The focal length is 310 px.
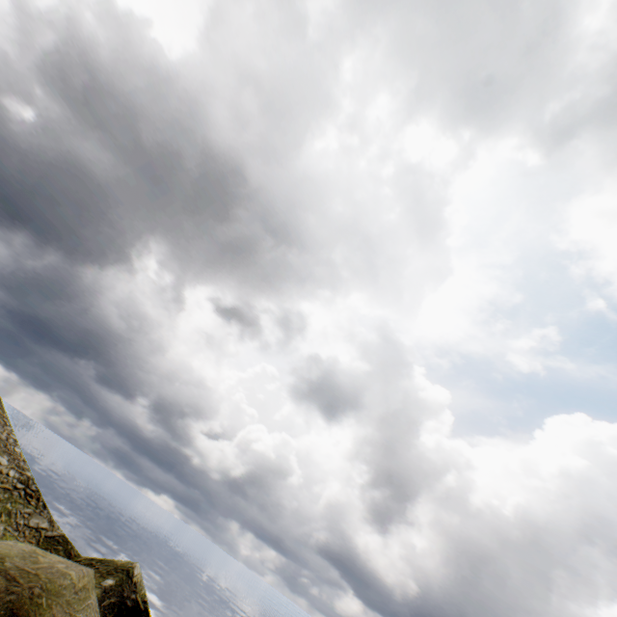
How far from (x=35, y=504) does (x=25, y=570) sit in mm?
27312

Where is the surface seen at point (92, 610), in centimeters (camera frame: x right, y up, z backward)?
(-984, -1374, -1402)

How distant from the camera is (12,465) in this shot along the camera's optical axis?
110 ft

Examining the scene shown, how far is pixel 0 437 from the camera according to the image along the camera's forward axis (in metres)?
35.2

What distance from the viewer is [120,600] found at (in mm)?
27484

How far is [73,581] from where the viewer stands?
1398 centimetres

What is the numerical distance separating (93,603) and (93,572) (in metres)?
1.51

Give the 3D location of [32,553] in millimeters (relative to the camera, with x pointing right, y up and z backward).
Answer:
(-13080, -11619, -14609)

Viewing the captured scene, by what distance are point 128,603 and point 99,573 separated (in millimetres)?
3894

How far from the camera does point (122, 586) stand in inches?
1115

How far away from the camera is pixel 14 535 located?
94.6 ft

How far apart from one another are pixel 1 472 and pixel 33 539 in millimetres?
7967

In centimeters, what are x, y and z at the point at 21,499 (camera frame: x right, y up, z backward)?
(-2953, -1970, -3177)

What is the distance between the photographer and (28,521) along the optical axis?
30672mm

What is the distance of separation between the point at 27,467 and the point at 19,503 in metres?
5.21

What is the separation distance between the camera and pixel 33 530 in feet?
99.3

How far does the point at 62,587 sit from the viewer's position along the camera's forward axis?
525 inches
